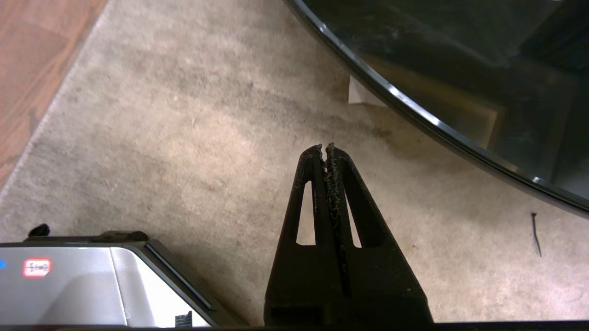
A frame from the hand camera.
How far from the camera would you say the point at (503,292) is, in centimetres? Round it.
About 58 cm.
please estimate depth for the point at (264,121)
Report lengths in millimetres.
About 630 mm.
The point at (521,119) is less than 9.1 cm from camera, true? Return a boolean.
False
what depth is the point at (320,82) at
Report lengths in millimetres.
About 640 mm.
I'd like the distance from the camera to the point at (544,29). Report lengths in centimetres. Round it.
About 21 cm.
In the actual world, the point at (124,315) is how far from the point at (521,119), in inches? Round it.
About 17 in.
